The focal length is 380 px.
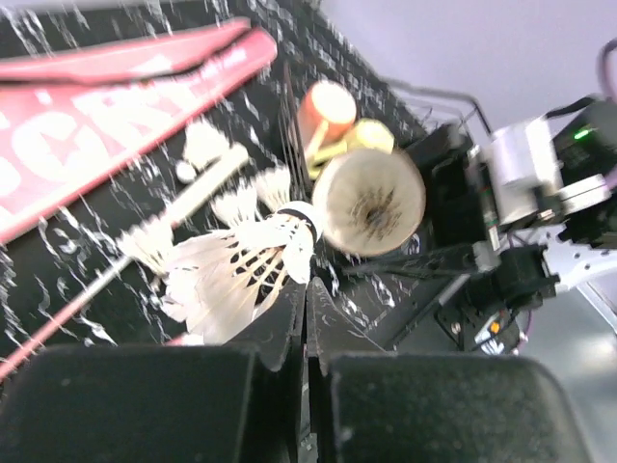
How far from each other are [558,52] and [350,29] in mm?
457

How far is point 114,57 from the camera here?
0.58 metres

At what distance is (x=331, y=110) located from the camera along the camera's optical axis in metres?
0.56

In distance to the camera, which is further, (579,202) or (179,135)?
(179,135)

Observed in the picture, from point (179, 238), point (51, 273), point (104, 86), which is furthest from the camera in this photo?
point (104, 86)

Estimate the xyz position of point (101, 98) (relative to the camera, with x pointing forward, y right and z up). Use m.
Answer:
(0.537, -0.300, 0.196)

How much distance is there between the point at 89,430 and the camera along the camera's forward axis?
0.096 ft

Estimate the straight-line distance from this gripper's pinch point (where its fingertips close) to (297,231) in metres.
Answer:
0.03

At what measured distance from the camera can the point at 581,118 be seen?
268mm

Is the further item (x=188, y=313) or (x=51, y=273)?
(x=51, y=273)

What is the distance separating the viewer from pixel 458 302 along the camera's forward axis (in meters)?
0.61

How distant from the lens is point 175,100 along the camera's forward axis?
22.99 inches

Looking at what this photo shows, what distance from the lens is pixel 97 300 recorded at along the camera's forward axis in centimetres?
42.9

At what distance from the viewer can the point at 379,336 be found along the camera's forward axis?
0.282 feet

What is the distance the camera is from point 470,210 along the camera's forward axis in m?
0.28

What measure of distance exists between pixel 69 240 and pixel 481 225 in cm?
44.9

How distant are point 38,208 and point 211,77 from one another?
0.34 m

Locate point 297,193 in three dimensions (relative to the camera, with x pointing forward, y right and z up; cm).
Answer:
(57.3, -1.9, 6.3)

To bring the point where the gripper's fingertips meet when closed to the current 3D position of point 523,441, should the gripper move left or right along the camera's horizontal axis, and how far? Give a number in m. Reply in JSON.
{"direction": "right", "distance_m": 0.019}

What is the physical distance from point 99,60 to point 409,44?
2.058ft

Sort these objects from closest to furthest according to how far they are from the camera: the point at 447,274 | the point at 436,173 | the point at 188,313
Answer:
1. the point at 188,313
2. the point at 447,274
3. the point at 436,173

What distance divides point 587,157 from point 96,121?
566mm

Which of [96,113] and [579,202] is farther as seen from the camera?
[96,113]

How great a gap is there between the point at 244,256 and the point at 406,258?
0.616 ft

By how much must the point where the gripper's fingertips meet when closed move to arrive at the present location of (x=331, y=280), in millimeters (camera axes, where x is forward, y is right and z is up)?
(407, 33, -47)

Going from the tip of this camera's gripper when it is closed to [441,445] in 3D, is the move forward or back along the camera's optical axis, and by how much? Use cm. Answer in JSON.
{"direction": "back", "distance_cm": 11.7}

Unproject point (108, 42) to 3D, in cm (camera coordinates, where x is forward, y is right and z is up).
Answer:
(60.8, -33.0, 31.4)
